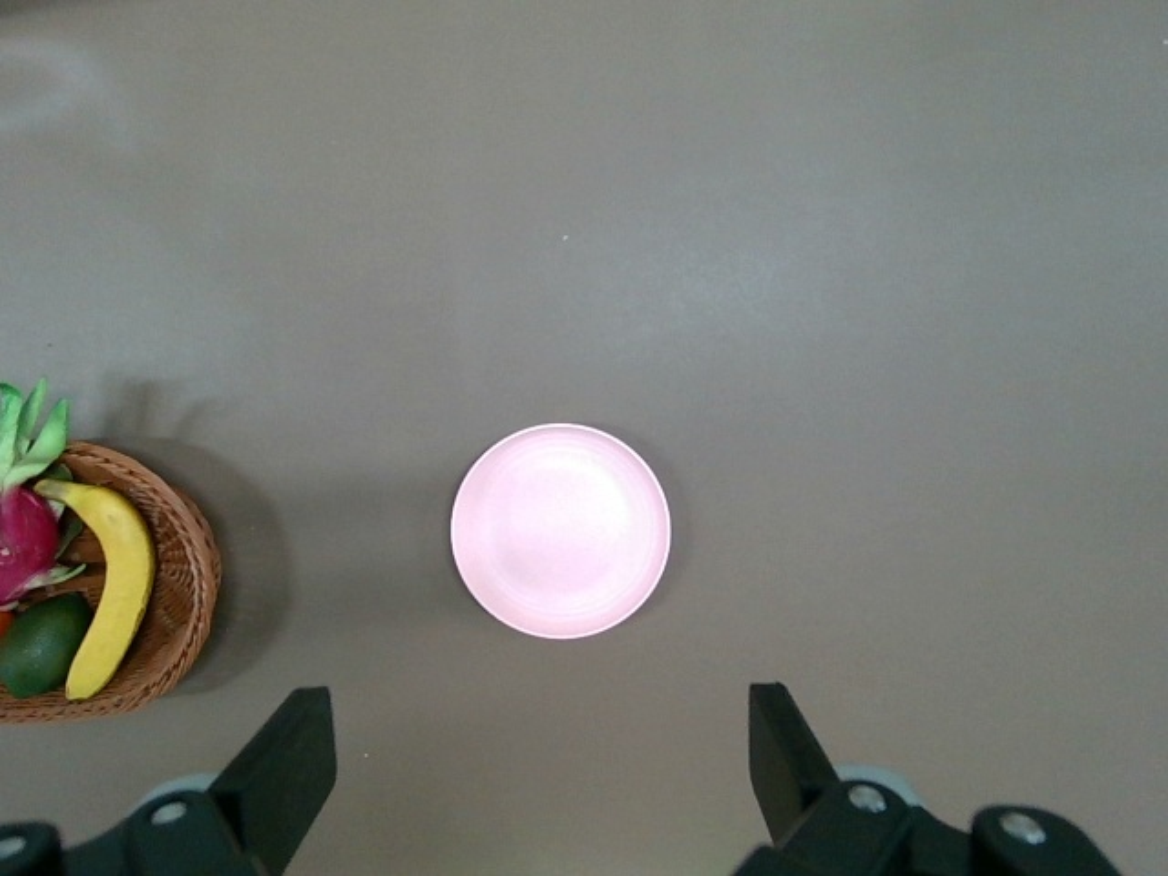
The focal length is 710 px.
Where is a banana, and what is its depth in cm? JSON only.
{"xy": [103, 510], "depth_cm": 60.2}
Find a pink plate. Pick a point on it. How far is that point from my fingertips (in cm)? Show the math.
Where the fingertips would meet: pixel (541, 698), depth ≈ 16.4 cm
Pink plate: pixel (561, 511), depth ≈ 65.3 cm
Ahead = object depth - fingertip depth = 65.3 - 16.4 = 48.9 cm
Right of the fingertips ≈ -1.4 cm
Down from the fingertips ≈ 0.6 cm
Total distance = √(ahead² + right² + down²) = √(48.9² + (-1.4)² + 0.6²) = 48.9 cm
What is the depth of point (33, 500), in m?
0.589
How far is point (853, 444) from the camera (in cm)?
65.3
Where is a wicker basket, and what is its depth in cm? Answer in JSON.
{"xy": [176, 625], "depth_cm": 65.6}
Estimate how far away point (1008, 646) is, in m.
0.670
